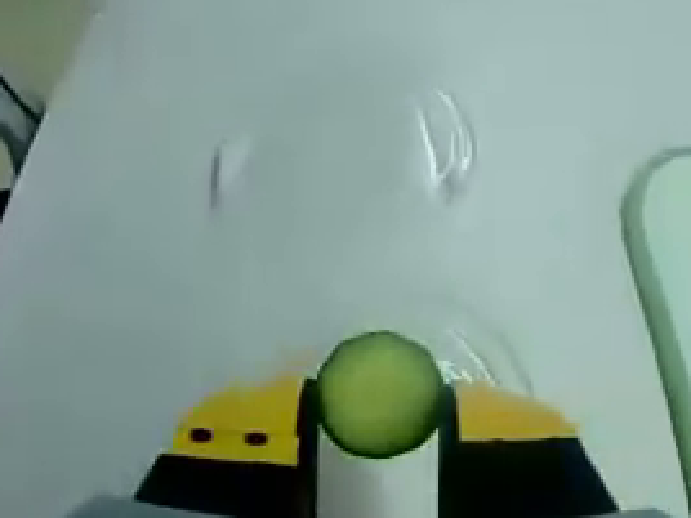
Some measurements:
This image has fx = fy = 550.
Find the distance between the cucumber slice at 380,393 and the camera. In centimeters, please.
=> 12.1cm.
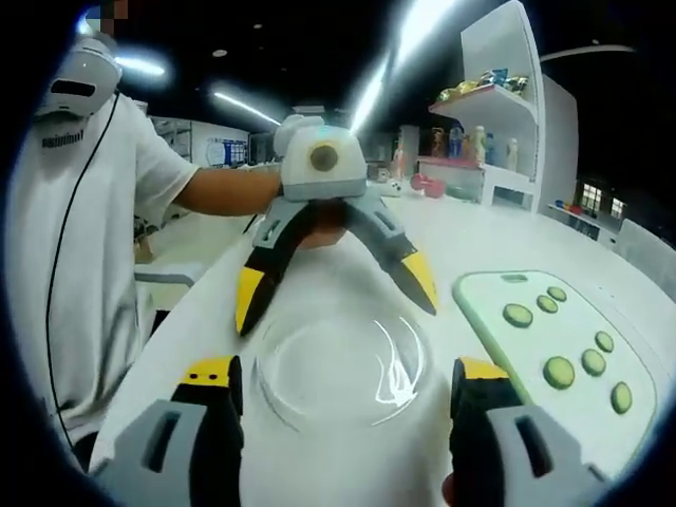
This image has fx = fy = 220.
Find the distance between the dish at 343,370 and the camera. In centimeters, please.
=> 12.6cm.
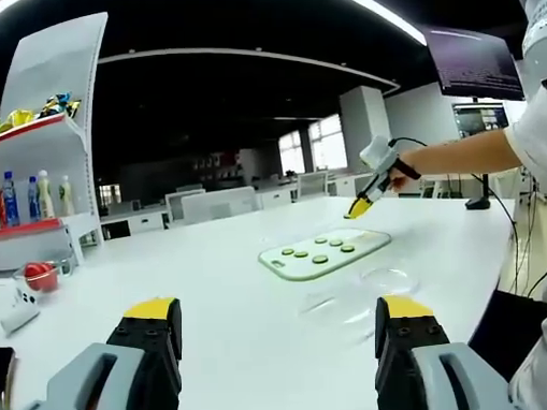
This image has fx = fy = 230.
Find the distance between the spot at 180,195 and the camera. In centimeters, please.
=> 219.1cm.
